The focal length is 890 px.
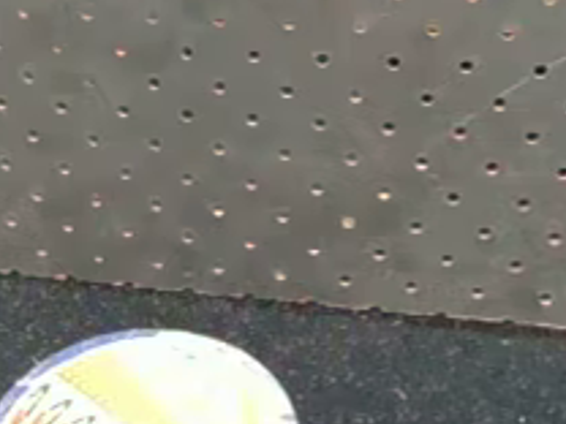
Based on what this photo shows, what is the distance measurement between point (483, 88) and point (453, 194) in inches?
1.71

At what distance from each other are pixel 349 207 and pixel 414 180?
0.028m

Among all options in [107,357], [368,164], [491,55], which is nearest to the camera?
[107,357]

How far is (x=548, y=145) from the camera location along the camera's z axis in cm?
33.2

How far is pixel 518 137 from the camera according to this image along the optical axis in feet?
1.091

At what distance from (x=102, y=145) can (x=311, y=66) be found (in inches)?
3.67

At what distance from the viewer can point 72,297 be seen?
380 millimetres

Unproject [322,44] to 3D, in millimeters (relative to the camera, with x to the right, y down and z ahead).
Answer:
(14, -62, 329)

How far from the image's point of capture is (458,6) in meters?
0.316

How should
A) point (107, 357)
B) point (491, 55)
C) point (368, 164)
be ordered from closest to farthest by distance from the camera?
1. point (107, 357)
2. point (491, 55)
3. point (368, 164)

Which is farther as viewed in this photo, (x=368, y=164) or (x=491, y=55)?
(x=368, y=164)

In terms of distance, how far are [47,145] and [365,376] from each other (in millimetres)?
159

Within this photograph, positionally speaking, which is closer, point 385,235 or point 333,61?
point 333,61

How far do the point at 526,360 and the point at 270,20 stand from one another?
162 millimetres

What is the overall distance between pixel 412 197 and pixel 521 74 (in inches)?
2.43

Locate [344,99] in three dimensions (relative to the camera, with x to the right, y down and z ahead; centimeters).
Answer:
(2.3, -4.3, 33.7)

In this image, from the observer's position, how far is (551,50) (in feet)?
1.041

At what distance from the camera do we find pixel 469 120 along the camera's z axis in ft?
1.091

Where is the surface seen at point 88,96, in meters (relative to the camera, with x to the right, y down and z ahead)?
(-0.079, -0.047, 0.354)

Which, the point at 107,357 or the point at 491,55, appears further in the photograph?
the point at 491,55

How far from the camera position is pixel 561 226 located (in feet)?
1.132

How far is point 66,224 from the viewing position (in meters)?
0.379

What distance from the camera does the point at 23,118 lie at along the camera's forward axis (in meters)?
0.361
